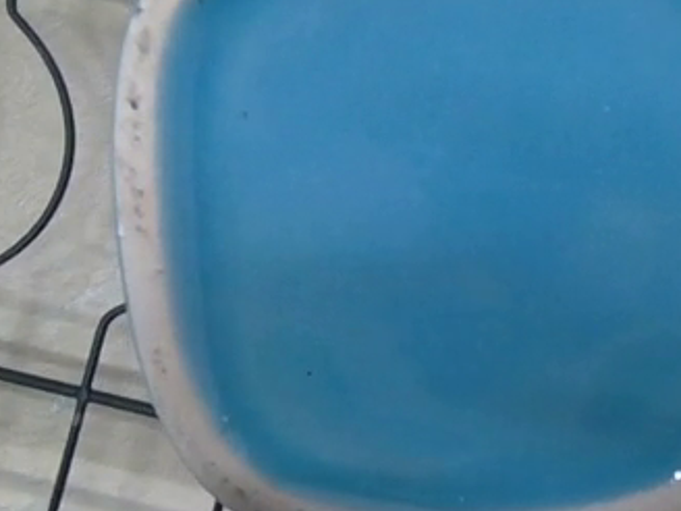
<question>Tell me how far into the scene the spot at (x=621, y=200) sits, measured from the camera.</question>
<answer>7.8 cm</answer>
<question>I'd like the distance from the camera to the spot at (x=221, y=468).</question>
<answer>8.6 cm</answer>
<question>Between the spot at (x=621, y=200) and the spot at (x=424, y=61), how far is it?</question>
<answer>2.2 cm</answer>
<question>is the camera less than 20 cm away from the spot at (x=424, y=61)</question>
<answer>yes</answer>
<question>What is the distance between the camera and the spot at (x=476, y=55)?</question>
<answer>8.1 cm</answer>
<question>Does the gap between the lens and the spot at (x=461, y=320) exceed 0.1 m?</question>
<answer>no</answer>
